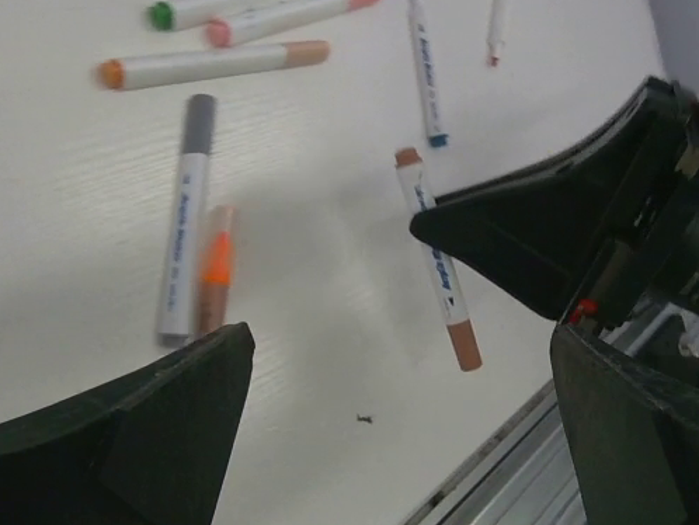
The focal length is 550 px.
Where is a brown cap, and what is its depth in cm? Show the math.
Position in the image: (463, 339)
Opposite edges: (458, 324), (473, 369)
Span in the image = sqrt((473 - 458)^2 + (369 - 324)^2) = 47 px
Physical span: about 2.6 cm
Distance from the camera = focal length * physical span / span in the image = 550 * 2.6 / 47 = 30.4 cm
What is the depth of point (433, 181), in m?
0.373
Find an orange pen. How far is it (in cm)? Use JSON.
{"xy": [219, 251], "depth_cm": 26.5}
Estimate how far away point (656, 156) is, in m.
0.195
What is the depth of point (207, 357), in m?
0.118
